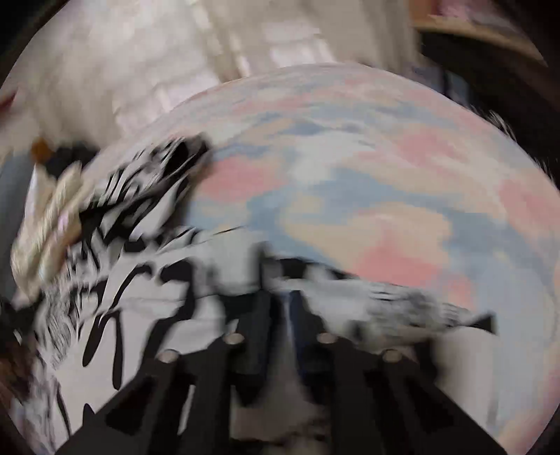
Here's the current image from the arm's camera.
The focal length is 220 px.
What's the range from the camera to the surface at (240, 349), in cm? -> About 7.3 cm
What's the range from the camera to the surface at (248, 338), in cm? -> About 8.0 cm
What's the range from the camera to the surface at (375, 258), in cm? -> About 13.0 cm
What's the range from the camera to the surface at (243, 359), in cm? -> About 6.9 cm
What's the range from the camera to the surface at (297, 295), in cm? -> About 10.9 cm
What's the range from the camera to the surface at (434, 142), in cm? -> About 18.1 cm
